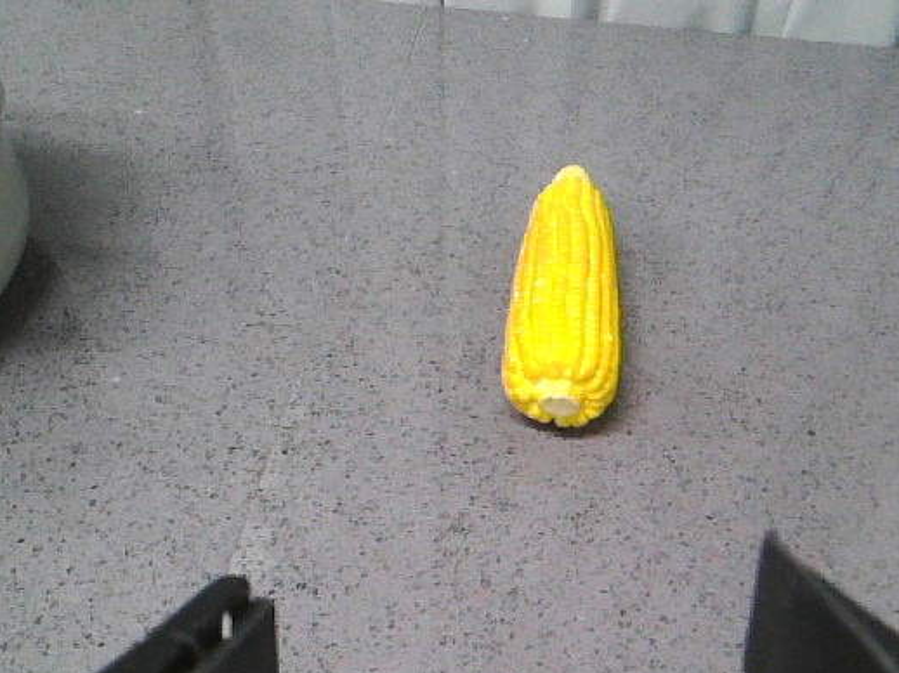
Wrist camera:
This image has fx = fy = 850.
Looking at the corn, how wide is it? Measure in cm. Roughly is fine. Leave out the unit. 5
